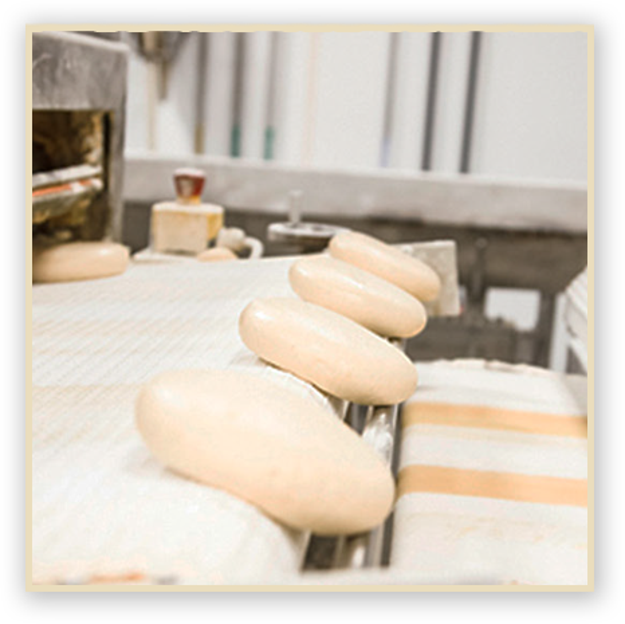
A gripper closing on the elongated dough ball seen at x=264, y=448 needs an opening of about 4.1 inches.
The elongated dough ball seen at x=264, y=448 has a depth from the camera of 44.7 inches.
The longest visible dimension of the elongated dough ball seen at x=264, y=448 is 9.8 inches.
